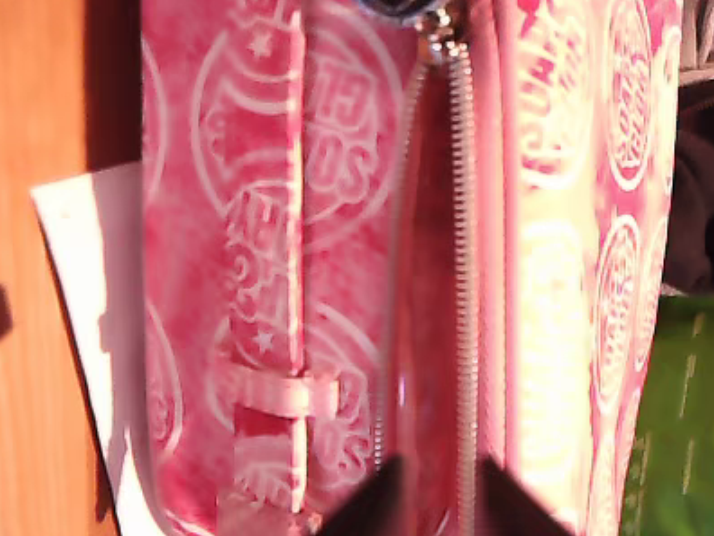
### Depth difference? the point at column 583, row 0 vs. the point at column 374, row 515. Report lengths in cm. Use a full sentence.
The depth of the point at column 583, row 0 exceeds that of the point at column 374, row 515 by 7.4 centimetres.

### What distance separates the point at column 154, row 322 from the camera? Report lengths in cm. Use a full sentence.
Measured from the camera, the point at column 154, row 322 is 20.6 centimetres away.

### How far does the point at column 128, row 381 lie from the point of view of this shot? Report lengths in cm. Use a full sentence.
As far as I can tell, the point at column 128, row 381 is 22.7 centimetres from the camera.

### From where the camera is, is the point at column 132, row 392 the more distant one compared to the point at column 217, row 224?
Yes.

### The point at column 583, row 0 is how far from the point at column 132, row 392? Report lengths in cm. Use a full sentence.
The estimated distance from the point at column 583, row 0 to the point at column 132, row 392 is 15.2 centimetres.

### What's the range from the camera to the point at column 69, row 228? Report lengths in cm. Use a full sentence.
From the lens, the point at column 69, row 228 is about 20.8 centimetres away.

